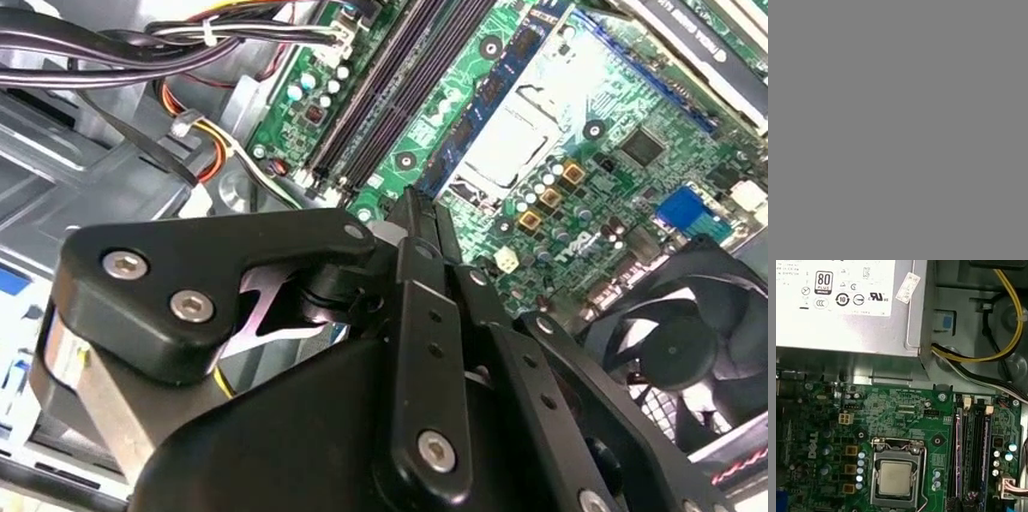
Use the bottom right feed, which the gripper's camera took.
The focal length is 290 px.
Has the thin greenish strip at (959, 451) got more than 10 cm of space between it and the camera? Yes.
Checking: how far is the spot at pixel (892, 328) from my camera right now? 15.0 cm.
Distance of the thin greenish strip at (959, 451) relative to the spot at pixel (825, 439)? 13.2 cm.
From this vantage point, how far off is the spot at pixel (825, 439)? 29.8 cm.
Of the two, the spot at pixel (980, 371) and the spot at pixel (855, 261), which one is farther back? The spot at pixel (980, 371).
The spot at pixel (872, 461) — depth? 28.4 cm.
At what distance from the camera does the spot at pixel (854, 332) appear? 15.2 cm.
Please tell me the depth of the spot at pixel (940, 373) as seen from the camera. 29.7 cm.
